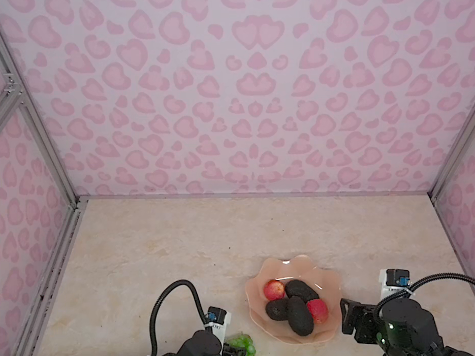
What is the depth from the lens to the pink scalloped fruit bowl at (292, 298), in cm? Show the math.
True size ≈ 23.2 cm
Edge pixels: (285, 342), (298, 254)
Size in pixels = √((298 - 285)² + (342 - 254)²) = 89 px
Focal length ≈ 380 px
Depth = focal length × true size / size in pixels = 380 × 23.2 / 89 = 99.1 cm
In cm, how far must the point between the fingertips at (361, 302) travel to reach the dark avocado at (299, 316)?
15.5
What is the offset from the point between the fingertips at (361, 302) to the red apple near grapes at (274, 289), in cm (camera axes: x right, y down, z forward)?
-16.3, -0.1, 16.2
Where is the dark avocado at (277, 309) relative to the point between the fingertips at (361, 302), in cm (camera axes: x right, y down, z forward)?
-15.9, 4.3, 13.2
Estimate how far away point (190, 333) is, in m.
0.93
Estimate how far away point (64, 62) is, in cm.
93.0
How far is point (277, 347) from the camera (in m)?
0.90
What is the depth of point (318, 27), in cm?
88.0
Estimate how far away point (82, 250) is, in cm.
111.5
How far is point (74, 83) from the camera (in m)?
0.97
